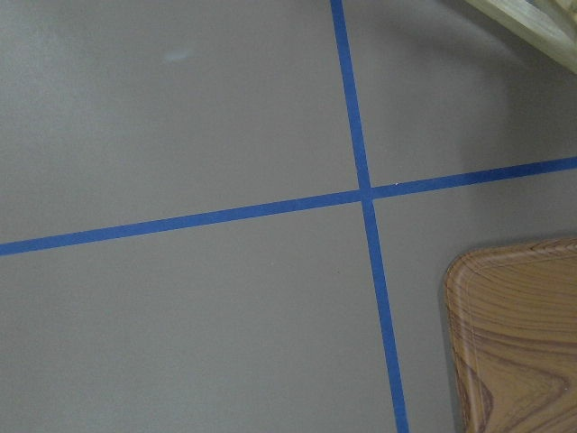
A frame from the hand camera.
* **camera-to-surface at x=246, y=307 distance:** 36 centimeters
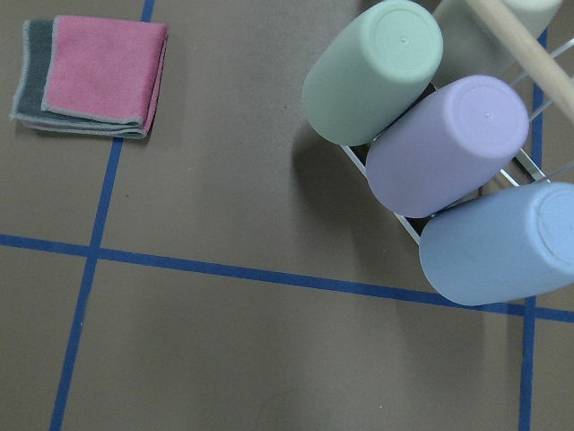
* **camera-to-surface at x=552, y=167 distance:** 39 centimeters
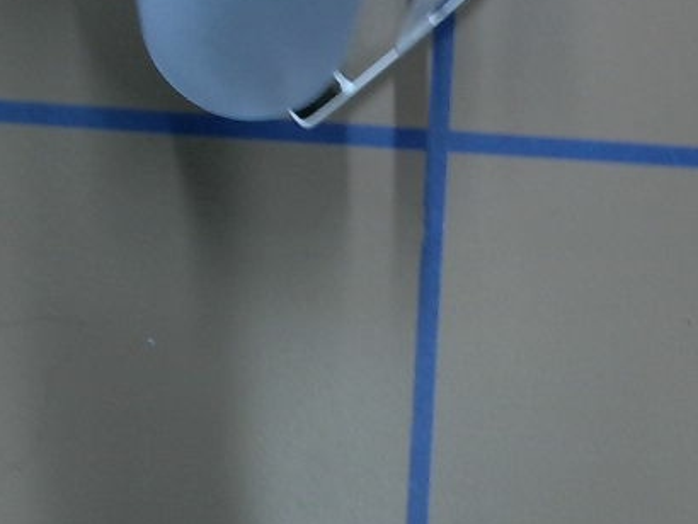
* **camera-to-surface at x=360, y=101 distance:** 36 centimeters
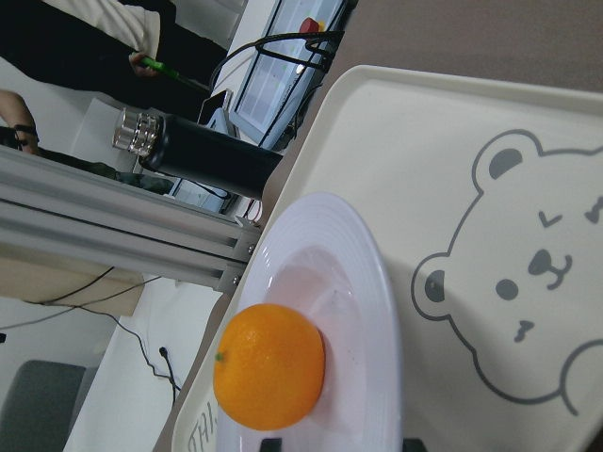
* **camera-to-surface at x=444, y=155 distance:** 25 centimeters
